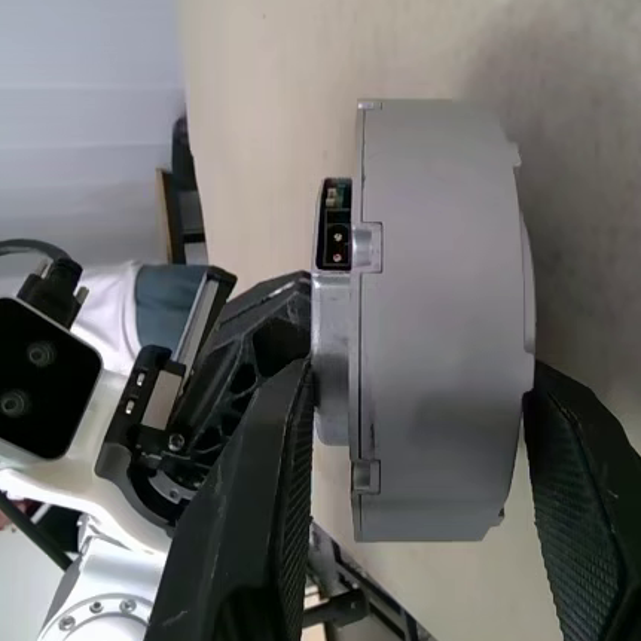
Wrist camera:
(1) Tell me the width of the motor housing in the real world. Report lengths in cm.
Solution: 3.3cm.
